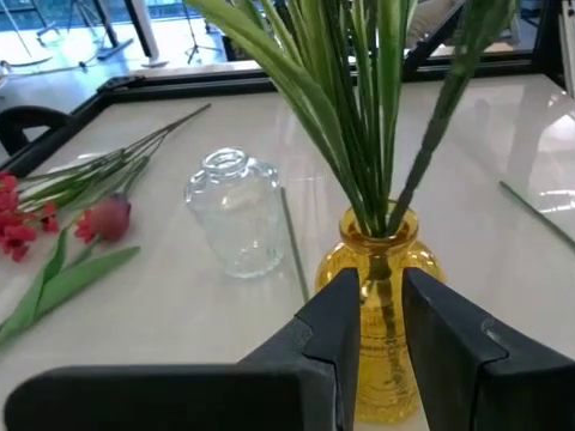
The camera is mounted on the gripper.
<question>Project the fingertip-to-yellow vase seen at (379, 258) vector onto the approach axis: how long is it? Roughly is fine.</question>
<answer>Approximately 42 mm</answer>
